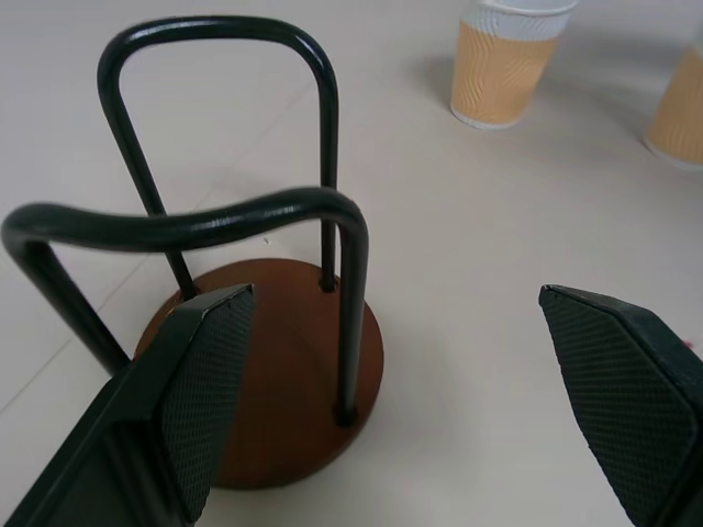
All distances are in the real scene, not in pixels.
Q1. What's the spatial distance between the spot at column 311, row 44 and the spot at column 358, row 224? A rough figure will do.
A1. Around 6 centimeters

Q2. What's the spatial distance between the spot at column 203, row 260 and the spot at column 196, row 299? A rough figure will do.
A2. Around 16 centimeters

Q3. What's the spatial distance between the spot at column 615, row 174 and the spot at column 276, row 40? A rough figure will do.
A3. Around 27 centimeters

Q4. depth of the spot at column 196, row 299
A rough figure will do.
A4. Around 9 centimeters

